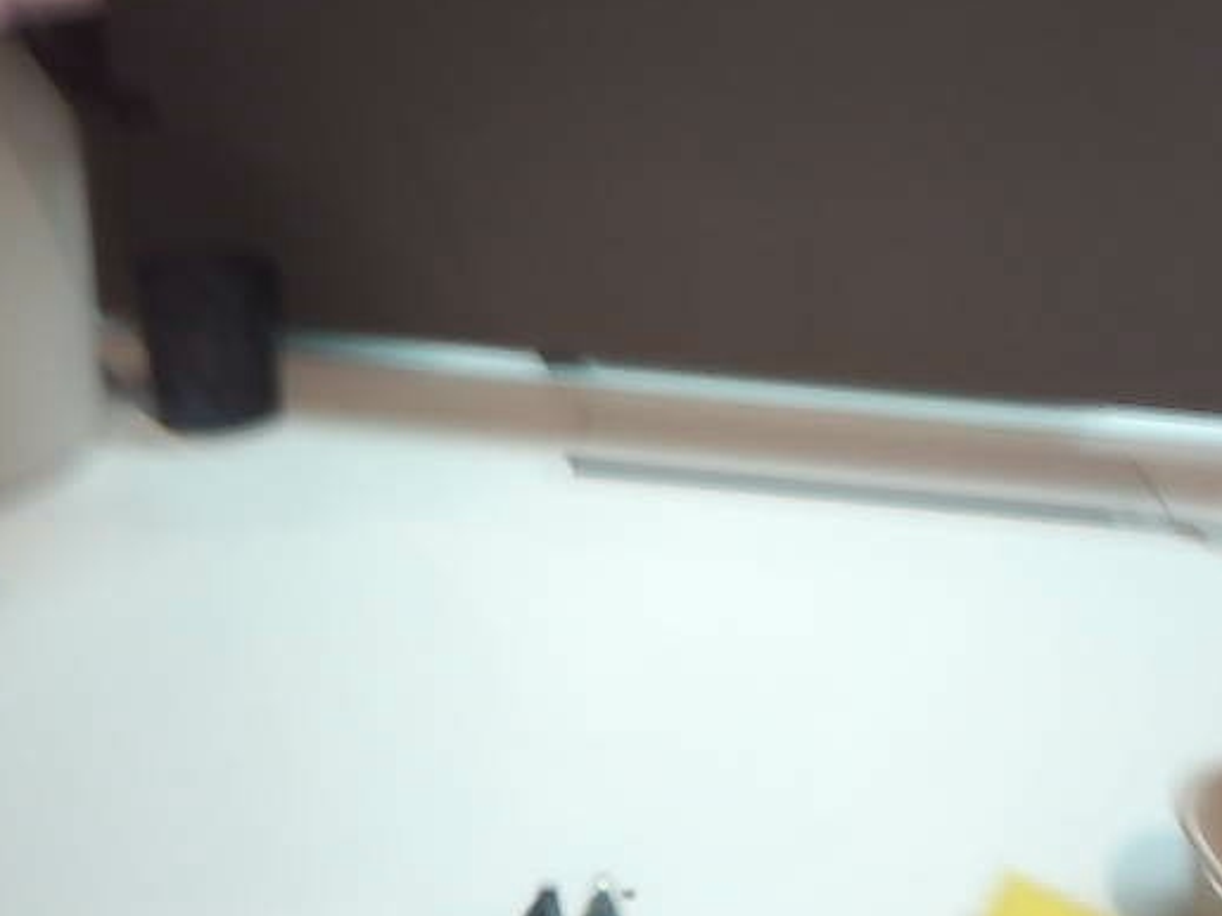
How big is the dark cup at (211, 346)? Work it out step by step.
Real size ≈ 10.3 cm
Edges: (205, 253), (218, 428)
Apparent size = √((218 - 205)² + (428 - 253)²) = 175 px
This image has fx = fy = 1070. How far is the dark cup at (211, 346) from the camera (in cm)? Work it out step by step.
Distance = focal length × real size / apparent size = 1070 × 10.3 / 175 = 63.0 cm
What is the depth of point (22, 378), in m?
0.549
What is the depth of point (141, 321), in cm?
62.2
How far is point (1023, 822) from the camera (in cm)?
42.5
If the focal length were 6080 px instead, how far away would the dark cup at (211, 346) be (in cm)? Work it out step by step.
Distance = focal length × real size / apparent size = 6080 × 10.3 / 175 = 357.9 cm
